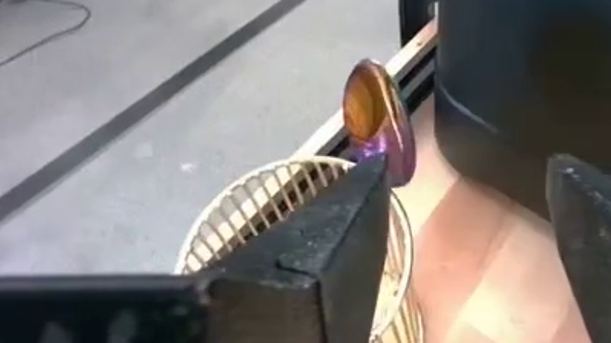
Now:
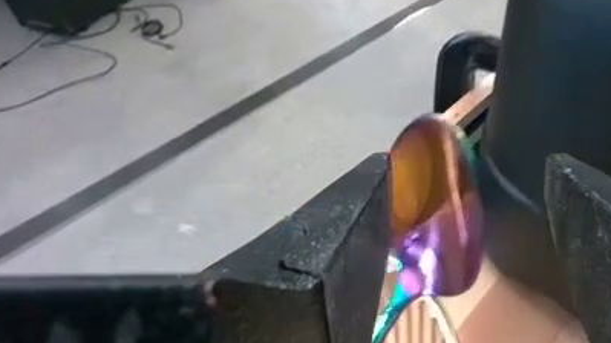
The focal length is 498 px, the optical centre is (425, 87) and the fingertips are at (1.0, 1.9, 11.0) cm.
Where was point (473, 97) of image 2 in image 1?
[428, 32]
